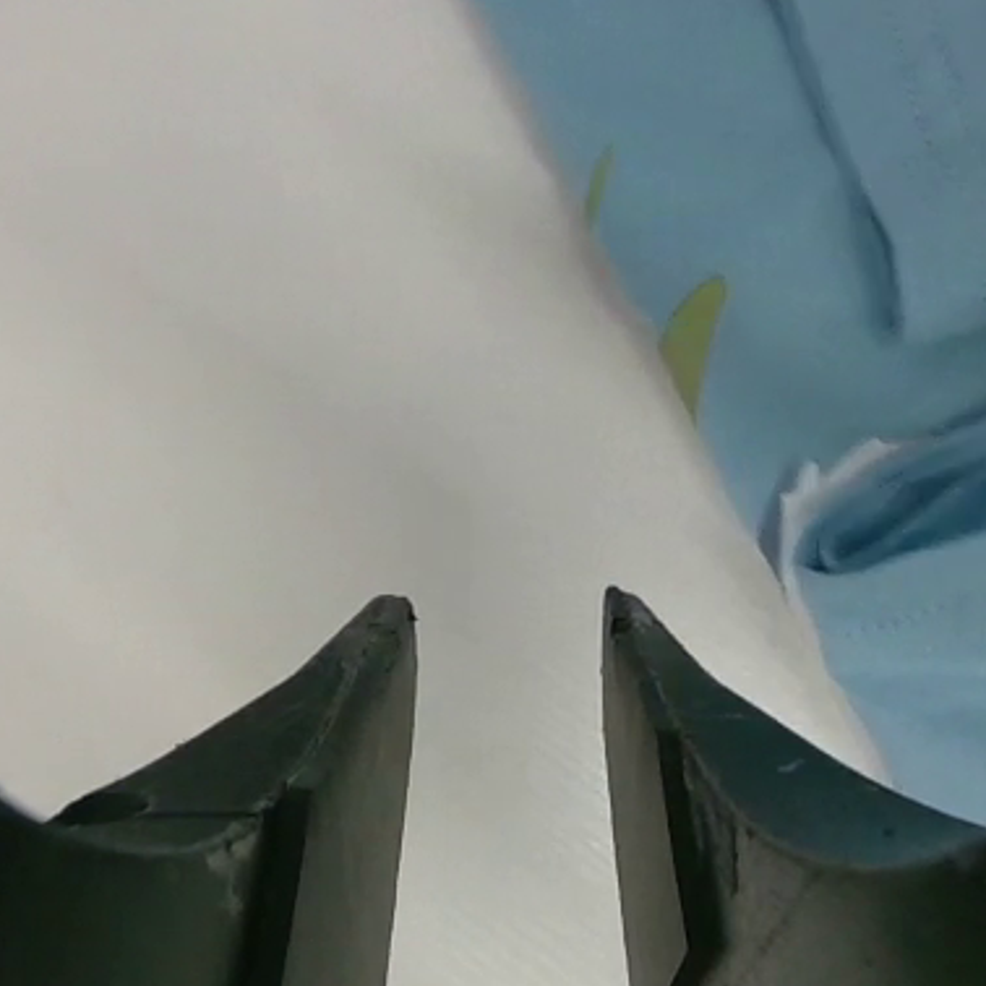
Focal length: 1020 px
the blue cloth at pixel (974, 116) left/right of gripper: right
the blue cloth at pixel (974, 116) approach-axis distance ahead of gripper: 8.7cm
